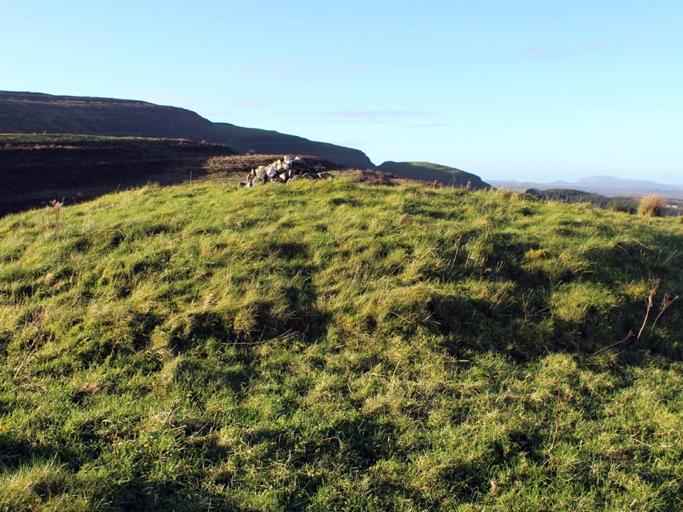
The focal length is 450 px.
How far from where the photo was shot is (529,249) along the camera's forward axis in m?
7.18

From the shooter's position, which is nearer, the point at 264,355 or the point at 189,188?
the point at 264,355

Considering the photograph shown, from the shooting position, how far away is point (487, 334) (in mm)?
5519

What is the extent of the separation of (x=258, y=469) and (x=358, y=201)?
6630 millimetres

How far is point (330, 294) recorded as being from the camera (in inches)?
239

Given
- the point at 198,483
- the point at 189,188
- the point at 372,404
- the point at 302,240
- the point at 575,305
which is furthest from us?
the point at 189,188

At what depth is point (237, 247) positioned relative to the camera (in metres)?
6.91

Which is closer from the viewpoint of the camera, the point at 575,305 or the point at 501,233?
the point at 575,305

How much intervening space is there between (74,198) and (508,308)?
2304 centimetres

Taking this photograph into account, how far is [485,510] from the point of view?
3224 mm

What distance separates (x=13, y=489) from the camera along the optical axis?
295 cm

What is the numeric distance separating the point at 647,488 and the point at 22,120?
248 feet

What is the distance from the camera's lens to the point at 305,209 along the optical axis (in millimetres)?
8820

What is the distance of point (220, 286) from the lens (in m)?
5.99

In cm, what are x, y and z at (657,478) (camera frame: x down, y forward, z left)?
(175, 360, -249)

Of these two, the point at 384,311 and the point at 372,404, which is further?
the point at 384,311

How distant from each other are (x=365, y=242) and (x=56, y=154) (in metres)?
33.6

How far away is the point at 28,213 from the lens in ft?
31.9

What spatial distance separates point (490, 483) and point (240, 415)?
2.13m

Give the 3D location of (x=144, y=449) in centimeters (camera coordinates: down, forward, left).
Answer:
(154, 359, 156)

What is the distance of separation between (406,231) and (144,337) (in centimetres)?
437

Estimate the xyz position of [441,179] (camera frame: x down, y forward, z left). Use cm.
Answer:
(-1344, 7997, -1753)

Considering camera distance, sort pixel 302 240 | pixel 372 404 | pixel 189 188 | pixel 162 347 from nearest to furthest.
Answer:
pixel 372 404
pixel 162 347
pixel 302 240
pixel 189 188
